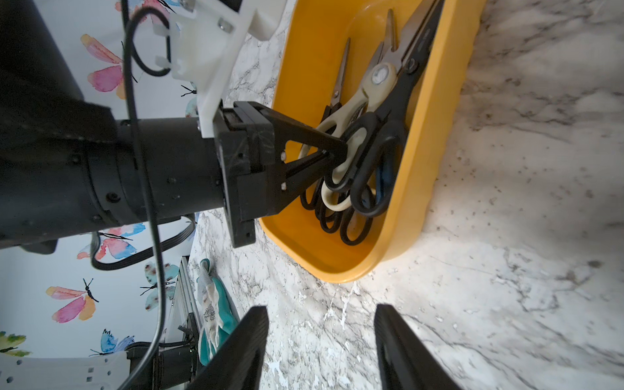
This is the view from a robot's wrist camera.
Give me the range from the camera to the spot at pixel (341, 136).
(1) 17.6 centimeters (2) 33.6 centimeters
(1)
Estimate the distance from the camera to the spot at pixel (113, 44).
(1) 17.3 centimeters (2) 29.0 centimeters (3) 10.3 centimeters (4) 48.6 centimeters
(4)
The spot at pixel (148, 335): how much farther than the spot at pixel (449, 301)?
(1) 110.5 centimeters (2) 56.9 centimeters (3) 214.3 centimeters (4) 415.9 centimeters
(2)
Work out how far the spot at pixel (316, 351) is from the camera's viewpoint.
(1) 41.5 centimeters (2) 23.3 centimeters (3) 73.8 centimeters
(2)
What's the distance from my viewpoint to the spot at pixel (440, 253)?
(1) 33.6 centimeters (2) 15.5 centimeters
(2)
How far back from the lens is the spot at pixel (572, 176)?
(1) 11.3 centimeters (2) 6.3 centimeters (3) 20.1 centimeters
(1)
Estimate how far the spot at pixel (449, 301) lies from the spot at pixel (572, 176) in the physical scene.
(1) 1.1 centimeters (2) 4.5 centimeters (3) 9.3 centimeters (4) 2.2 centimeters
(3)
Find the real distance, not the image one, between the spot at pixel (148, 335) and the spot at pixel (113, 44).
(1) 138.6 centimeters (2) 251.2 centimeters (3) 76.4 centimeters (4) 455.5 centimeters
(3)
